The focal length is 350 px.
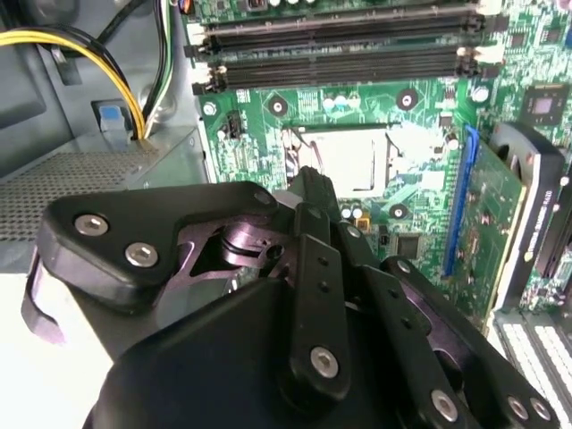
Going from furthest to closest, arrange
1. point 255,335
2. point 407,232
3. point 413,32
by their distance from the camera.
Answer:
point 407,232, point 413,32, point 255,335

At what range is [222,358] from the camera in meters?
0.063

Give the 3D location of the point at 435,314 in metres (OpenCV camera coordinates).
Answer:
(0.045, 0.030, 0.105)

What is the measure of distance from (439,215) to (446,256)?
32 mm

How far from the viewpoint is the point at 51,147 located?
24.3 centimetres

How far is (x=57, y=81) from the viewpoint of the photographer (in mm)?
238

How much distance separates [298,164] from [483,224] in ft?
0.367

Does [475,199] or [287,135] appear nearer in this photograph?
[475,199]

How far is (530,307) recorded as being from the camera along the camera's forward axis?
0.867 feet

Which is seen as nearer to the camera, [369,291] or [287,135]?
[369,291]

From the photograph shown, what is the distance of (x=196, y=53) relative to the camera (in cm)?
18.7

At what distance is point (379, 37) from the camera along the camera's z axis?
0.181 m

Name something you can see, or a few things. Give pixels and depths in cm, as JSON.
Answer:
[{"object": "long black memory sticks", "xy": [340, 63], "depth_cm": 19.1}, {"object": "cpu", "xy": [353, 160], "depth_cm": 21.9}]

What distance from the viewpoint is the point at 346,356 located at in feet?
0.220

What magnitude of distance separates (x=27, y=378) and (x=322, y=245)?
0.473ft

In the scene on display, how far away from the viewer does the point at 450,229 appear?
237 mm

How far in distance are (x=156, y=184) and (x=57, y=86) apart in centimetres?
12.4

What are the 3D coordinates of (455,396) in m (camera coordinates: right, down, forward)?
(0.034, 0.037, 0.070)
